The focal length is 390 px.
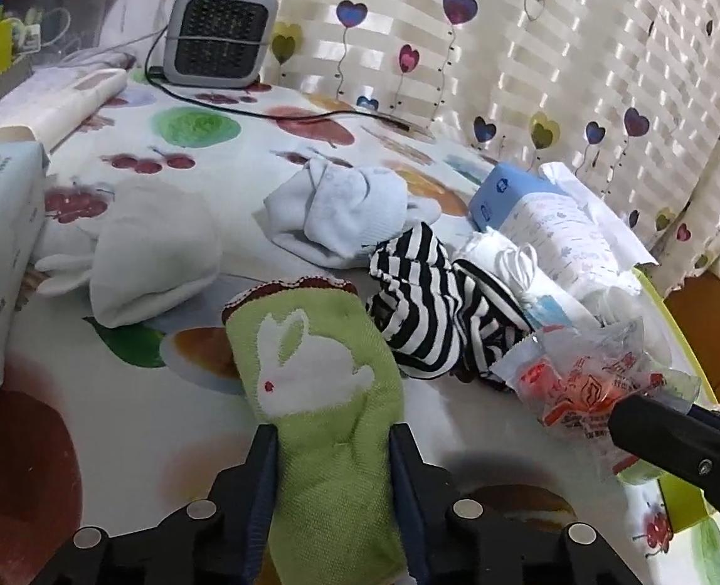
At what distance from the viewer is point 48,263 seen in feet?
0.433

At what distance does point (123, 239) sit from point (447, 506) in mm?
142

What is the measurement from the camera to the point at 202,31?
329 mm

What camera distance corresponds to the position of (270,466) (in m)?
0.097

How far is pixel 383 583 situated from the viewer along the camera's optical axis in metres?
0.091

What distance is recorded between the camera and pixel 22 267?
0.130 meters

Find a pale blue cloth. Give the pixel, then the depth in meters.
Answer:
(337, 210), 0.198 meters

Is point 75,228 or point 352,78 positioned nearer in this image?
point 75,228

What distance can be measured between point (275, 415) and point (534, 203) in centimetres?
24.5

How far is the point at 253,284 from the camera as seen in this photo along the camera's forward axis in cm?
18.9

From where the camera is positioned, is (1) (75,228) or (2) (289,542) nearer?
(2) (289,542)

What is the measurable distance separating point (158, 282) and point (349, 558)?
0.124 metres

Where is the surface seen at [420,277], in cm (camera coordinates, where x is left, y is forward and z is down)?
(-2.7, 17.1, -0.7)

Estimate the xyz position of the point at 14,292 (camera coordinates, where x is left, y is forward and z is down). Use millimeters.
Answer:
(149, 118, -5)

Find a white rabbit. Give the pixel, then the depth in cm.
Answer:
(319,374), 11.9 cm

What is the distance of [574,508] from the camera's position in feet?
0.525

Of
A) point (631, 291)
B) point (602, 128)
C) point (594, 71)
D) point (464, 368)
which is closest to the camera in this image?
point (464, 368)

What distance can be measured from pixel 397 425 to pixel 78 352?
130 mm

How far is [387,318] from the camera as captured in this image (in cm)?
15.3
